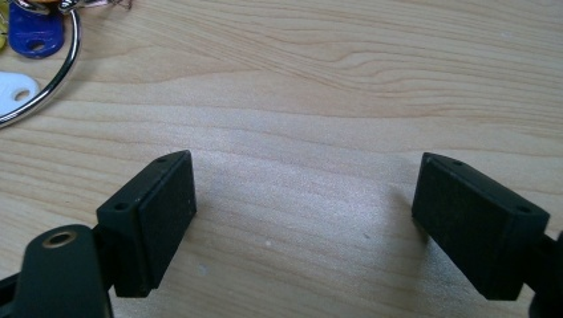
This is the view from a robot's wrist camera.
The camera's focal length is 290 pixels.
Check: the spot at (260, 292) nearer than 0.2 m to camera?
Yep.

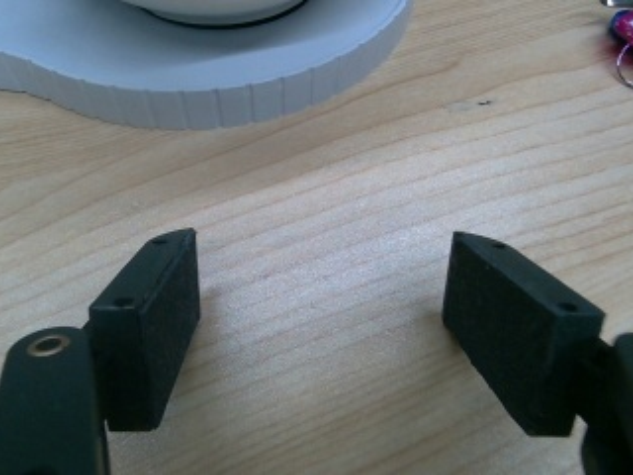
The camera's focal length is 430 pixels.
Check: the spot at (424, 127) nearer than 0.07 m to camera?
Nope.

